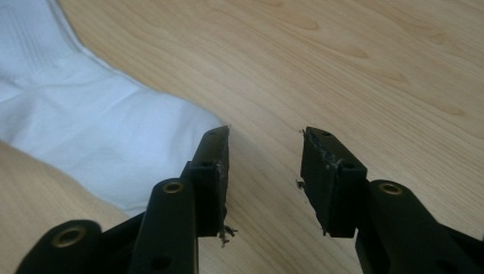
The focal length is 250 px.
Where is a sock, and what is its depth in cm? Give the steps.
Position in the image: (114, 131)
Opposite edges: (40, 158), (108, 65)
Apparent span = √((108 - 40)² + (158 - 65)²) = 115 px
Real span ≈ 8.7 cm
Distance from the camera = focal length · real span / apparent span = 250 · 8.7 / 115 = 18.9 cm
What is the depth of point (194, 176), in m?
0.07
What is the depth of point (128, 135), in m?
0.18
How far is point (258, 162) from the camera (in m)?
0.18
